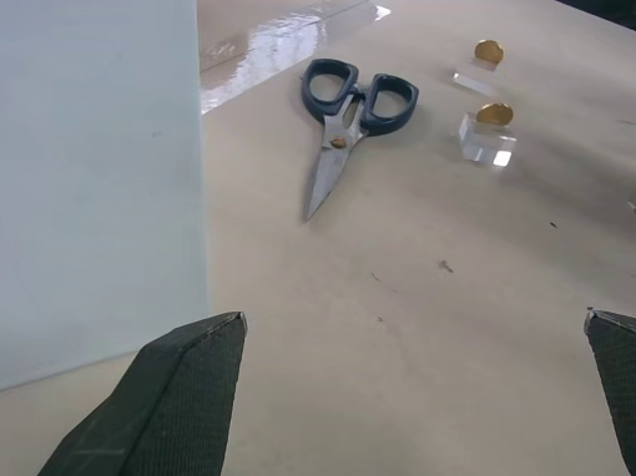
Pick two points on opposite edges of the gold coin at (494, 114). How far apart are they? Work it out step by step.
Actual size ≈ 2.2 cm
Opposite edges: (477, 114), (513, 114)
Size in pixels = 513 - 477 = 36 px
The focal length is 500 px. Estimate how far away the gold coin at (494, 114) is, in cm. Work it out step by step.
Distance from the camera = focal length * actual size / size in pixels = 500 * 2.2 / 36 = 30.6 cm
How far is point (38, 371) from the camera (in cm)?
14.4
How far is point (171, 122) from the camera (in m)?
0.124
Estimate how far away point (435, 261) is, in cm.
23.7
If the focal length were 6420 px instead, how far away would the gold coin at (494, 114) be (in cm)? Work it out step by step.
Distance from the camera = focal length * actual size / size in pixels = 6420 * 2.2 / 36 = 392.3 cm
